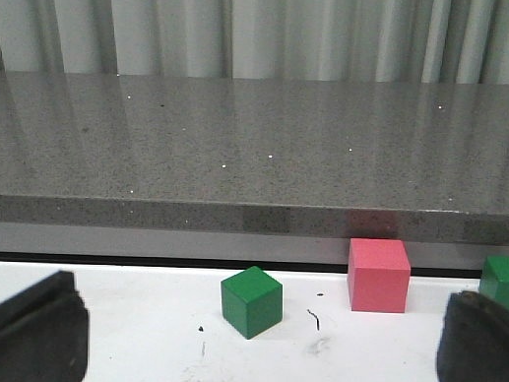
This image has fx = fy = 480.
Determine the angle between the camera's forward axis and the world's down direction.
around 64 degrees
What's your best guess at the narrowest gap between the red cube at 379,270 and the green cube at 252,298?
around 0.08 metres
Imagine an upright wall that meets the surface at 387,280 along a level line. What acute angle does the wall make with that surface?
around 0 degrees
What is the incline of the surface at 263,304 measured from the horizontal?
around 88 degrees
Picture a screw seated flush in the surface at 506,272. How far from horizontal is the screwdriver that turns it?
around 87 degrees
